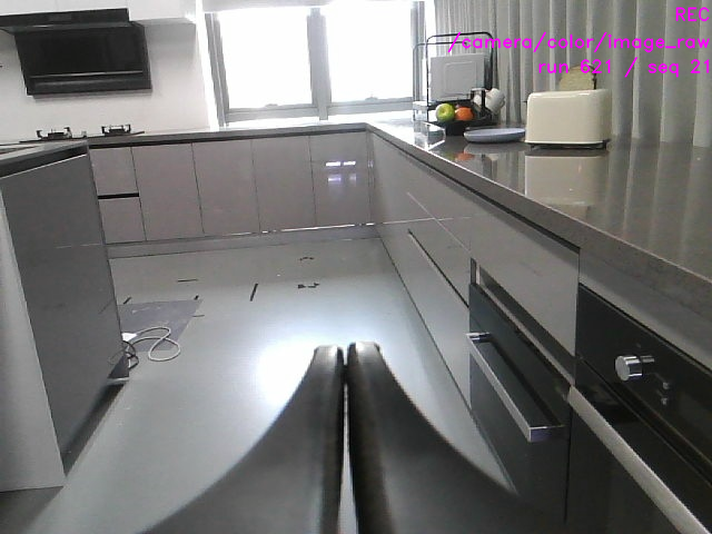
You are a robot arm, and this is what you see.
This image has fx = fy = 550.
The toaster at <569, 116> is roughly 14.6 cm across.
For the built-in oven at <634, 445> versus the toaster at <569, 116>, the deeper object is the toaster.
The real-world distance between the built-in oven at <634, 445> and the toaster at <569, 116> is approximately 107.3 cm.
